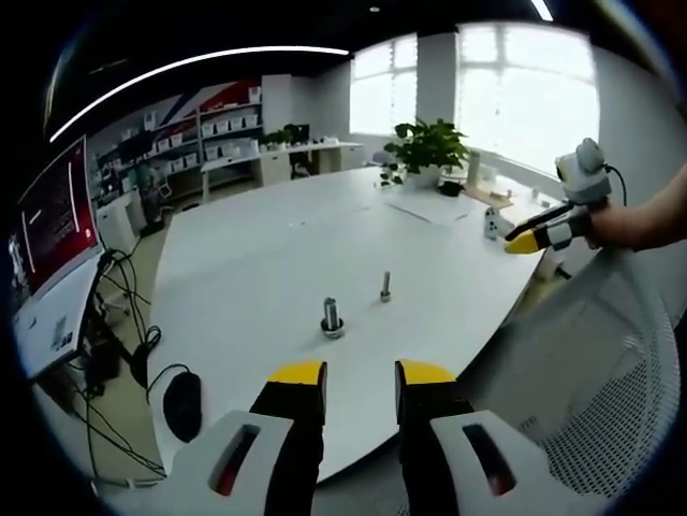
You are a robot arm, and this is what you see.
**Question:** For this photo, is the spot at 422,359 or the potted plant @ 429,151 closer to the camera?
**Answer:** the spot at 422,359

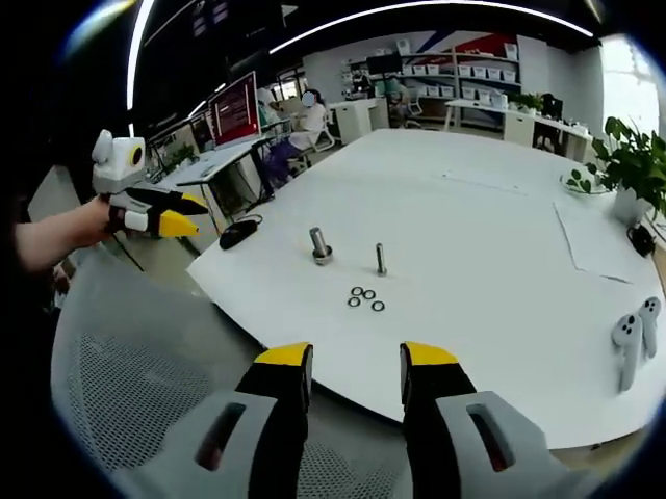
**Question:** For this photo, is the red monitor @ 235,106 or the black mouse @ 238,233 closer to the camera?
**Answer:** the black mouse

